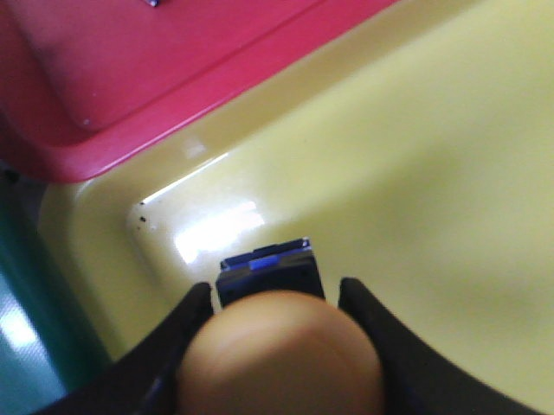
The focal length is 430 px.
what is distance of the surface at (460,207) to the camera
7.8 inches
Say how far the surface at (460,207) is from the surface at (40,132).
7.3 inches
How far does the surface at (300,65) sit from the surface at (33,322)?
5.2 inches
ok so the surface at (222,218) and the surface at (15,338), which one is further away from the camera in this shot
The surface at (222,218)
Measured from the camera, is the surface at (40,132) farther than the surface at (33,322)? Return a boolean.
True
